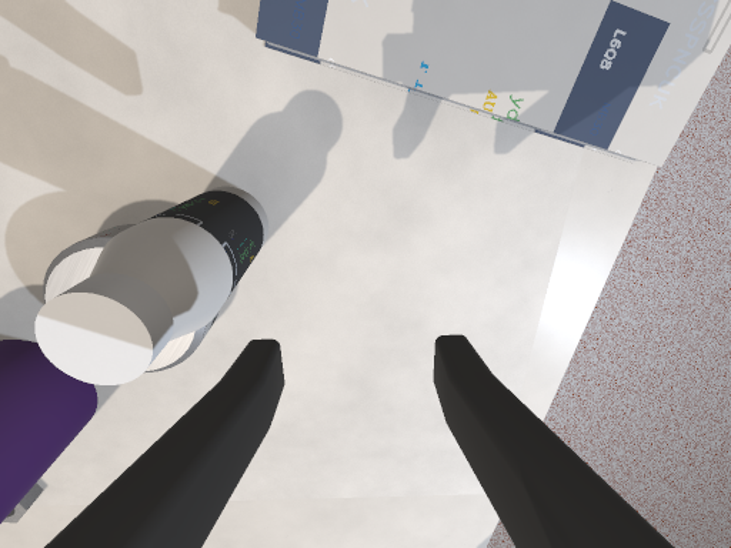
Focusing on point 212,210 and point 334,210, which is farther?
point 334,210

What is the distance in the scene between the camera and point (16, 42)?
173 millimetres

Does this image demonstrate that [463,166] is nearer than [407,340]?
Yes

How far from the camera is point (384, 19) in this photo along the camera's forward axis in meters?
0.16

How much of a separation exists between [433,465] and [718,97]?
123.7 centimetres

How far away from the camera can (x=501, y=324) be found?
25.1 cm

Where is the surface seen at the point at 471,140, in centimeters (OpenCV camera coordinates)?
(6.1, -7.6, 20.2)

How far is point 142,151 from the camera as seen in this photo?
0.639 ft

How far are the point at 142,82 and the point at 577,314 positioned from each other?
30.3 cm

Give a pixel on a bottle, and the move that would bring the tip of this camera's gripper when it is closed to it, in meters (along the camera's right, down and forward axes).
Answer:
(153, 287), offset (-0.063, -0.022, 0.005)

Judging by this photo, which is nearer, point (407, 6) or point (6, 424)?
point (407, 6)

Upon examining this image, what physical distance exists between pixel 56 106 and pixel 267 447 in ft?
0.85

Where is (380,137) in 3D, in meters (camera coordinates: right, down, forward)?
(0.008, -0.076, 0.199)

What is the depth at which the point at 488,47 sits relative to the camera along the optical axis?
0.17m

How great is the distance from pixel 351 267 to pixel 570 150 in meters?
0.15

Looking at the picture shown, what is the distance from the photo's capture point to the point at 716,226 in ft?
3.50

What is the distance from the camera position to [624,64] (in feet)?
0.56

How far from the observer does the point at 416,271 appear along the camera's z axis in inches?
9.11
